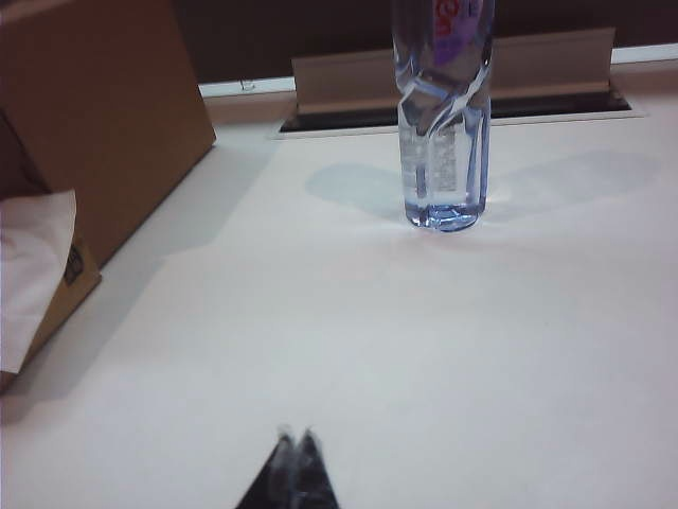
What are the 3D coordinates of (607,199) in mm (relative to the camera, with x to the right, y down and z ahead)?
(196, -40, 362)

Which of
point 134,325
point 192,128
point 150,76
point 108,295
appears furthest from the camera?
point 192,128

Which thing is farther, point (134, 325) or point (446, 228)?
point (446, 228)

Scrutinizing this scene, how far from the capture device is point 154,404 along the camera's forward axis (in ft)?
0.883

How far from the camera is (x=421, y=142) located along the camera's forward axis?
0.326 metres

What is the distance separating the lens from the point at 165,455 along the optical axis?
24.3cm

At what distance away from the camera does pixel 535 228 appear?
347 mm

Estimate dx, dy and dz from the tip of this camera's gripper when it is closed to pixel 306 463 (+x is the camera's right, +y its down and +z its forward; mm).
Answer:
(-9, 62, 132)

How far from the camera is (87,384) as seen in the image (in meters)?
0.288

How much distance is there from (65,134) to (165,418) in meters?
0.218

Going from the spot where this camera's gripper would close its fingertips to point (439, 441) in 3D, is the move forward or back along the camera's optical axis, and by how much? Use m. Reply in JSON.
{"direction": "forward", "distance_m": 0.132}

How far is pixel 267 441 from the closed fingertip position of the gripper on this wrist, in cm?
15.8

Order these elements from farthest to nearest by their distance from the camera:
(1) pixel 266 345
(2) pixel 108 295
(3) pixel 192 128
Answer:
(3) pixel 192 128, (2) pixel 108 295, (1) pixel 266 345

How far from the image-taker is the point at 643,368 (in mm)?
244

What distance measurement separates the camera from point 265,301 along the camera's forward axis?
32.5 cm

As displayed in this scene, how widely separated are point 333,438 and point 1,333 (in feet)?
0.635

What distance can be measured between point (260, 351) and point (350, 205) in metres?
0.165

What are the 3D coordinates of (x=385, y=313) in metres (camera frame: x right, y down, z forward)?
(0.025, 0.038, 0.300)

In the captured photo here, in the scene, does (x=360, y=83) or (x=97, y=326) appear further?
(x=360, y=83)

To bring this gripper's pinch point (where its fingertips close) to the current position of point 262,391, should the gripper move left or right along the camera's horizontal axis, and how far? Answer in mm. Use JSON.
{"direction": "left", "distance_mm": 37}

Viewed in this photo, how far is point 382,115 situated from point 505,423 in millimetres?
416

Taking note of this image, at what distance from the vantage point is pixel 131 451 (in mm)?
247

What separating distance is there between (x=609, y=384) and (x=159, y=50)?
447 millimetres

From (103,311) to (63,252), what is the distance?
0.166 ft

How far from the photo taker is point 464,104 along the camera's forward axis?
0.992ft

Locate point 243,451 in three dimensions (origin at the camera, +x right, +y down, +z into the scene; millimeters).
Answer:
(-50, 98, 238)

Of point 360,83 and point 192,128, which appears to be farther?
point 360,83
